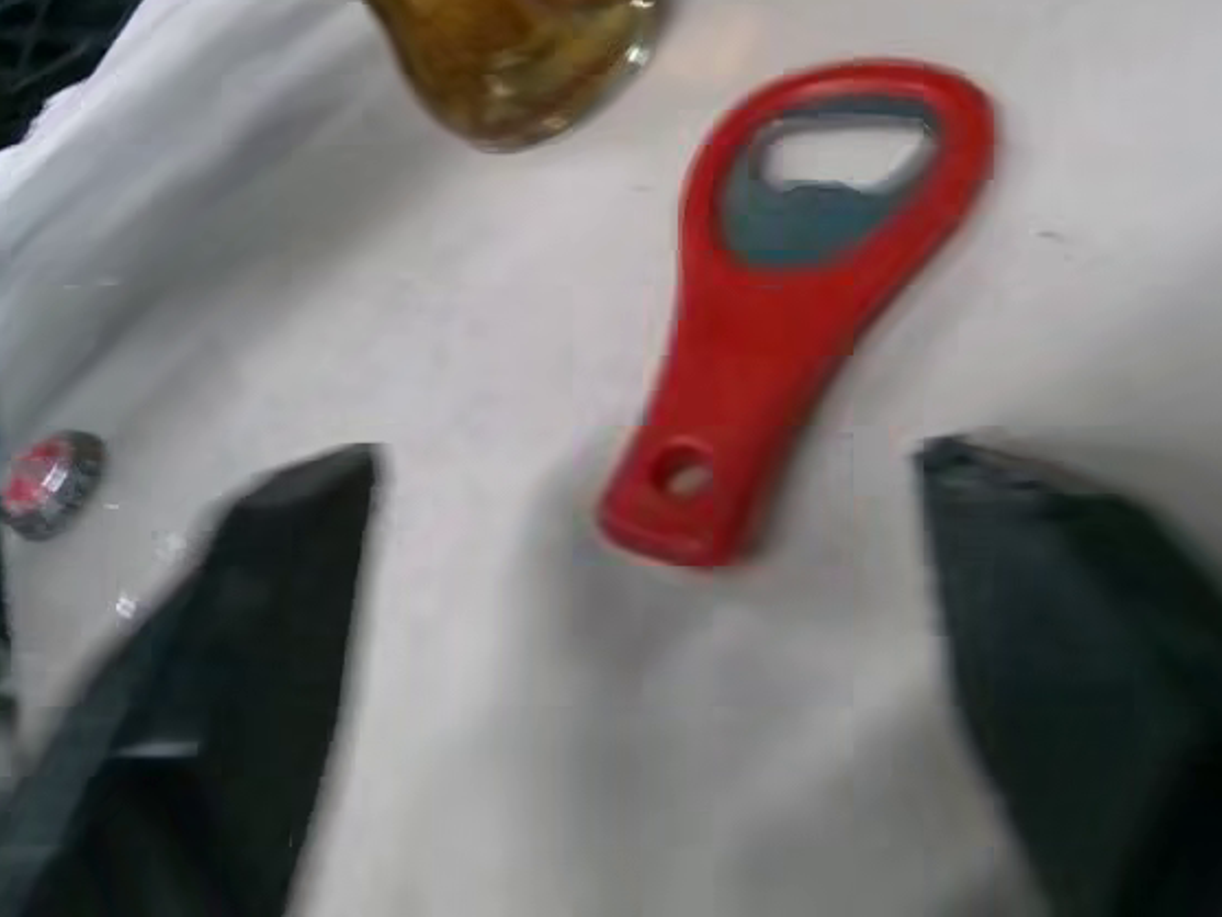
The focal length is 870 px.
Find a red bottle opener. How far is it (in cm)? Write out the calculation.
Location: (788, 268)
Edges: (602, 526), (911, 65)
Span in pixels = sqrt((911 - 602)^2 + (526 - 65)^2) = 555 px
Physical span ≈ 8.5 cm
Depth = focal length * physical span / span in pixels = 870 * 8.5 / 555 = 13.3 cm
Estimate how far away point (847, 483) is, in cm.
10.9
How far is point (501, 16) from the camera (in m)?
0.170
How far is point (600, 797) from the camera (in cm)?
10.6
